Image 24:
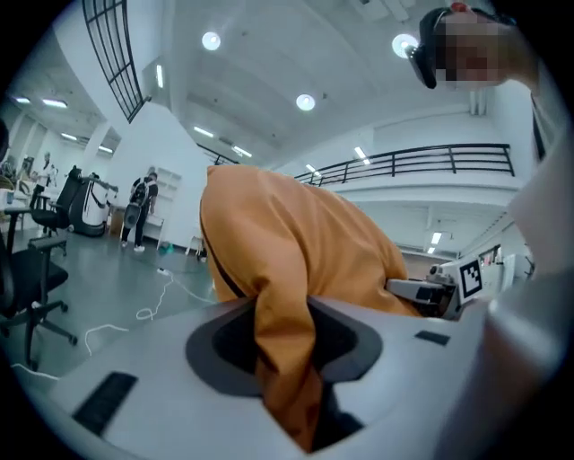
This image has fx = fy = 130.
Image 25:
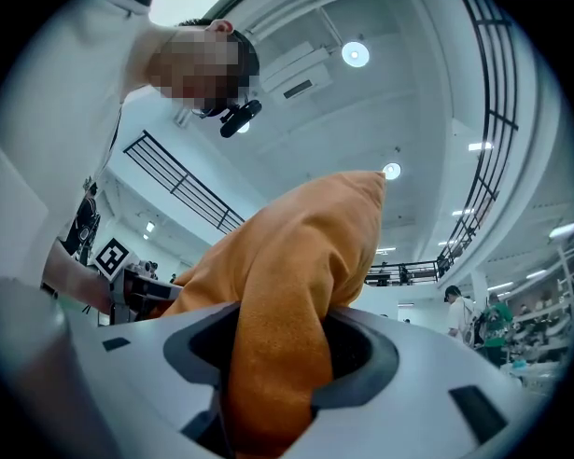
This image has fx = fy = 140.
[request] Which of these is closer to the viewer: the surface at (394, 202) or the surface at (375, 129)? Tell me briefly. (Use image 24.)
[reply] Should be the surface at (394, 202).
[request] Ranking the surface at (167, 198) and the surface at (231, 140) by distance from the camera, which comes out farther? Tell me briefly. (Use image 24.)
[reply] It's the surface at (231, 140).
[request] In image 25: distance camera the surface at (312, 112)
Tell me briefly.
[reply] The depth is 11.4 feet.
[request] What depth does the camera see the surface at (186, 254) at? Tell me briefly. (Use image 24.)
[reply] About 10.0 feet from the camera.
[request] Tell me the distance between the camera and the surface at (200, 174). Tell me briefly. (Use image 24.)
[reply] 10.9 feet, roughly.
